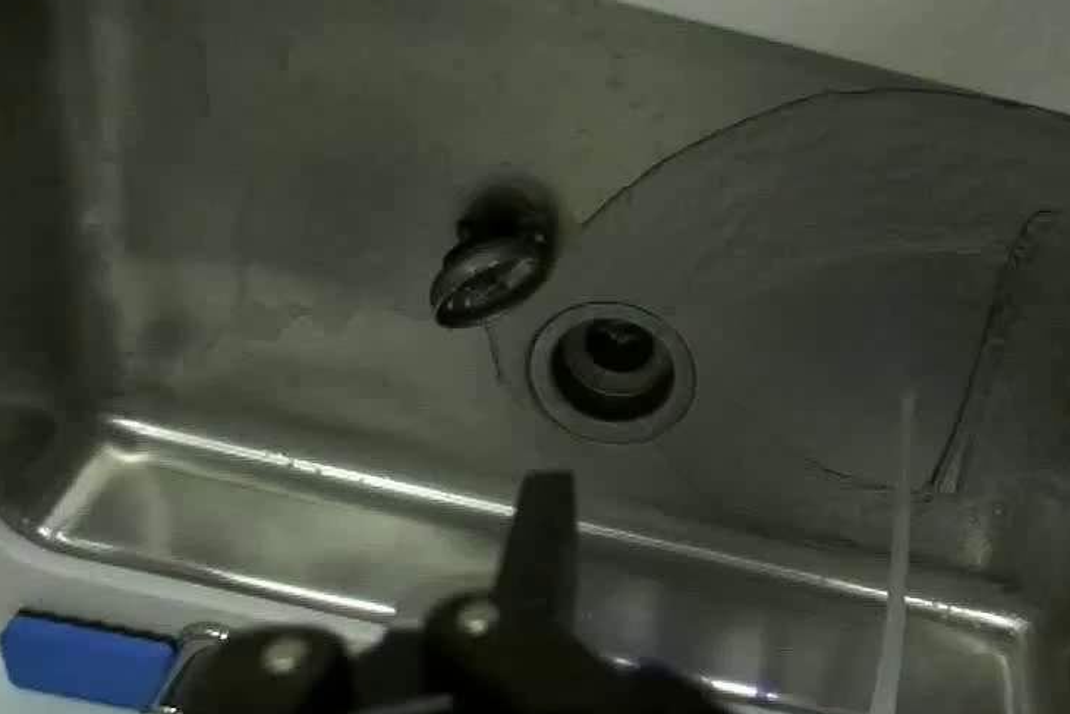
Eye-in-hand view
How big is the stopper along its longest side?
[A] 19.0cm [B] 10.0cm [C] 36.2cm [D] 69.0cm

[B] 10.0cm

